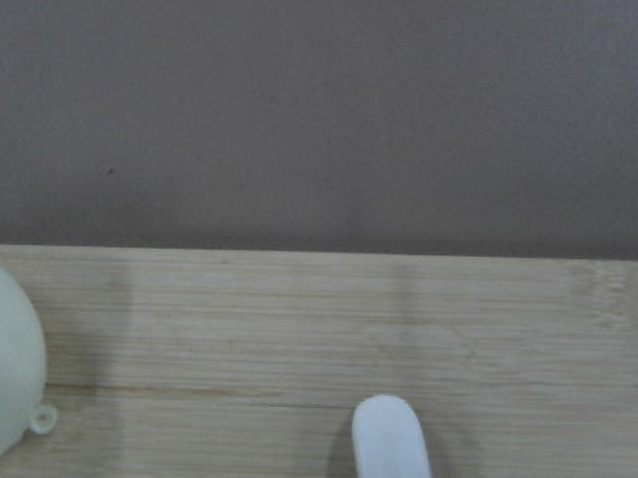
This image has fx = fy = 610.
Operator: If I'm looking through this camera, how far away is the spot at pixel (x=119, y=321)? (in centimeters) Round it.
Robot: 17 centimeters
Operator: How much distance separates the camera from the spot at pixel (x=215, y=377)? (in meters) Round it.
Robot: 0.16 meters
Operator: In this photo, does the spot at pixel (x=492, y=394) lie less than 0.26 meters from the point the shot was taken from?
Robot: Yep
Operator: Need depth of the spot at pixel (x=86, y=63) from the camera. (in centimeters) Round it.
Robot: 20 centimeters
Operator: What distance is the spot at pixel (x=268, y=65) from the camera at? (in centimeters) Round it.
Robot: 20 centimeters
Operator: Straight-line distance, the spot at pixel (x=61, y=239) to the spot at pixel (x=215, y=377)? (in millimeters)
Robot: 67 millimeters
